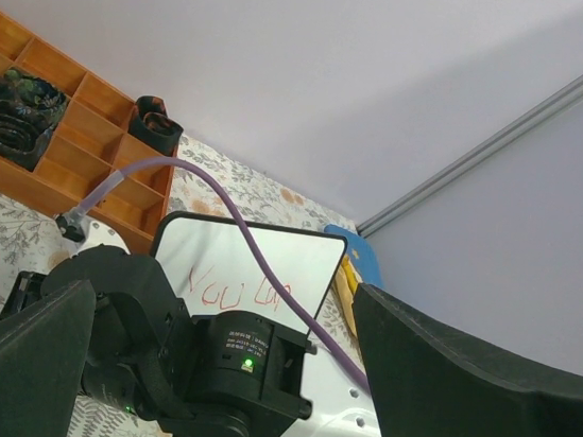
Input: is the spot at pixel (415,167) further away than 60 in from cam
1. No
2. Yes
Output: 1
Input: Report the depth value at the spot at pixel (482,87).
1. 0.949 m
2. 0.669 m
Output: 1
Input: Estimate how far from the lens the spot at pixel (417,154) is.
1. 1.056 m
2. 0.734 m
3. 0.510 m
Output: 1
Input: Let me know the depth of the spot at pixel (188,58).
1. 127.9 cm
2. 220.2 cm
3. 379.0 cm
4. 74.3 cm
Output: 4
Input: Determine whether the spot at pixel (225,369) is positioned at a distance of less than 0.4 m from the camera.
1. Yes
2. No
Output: 1
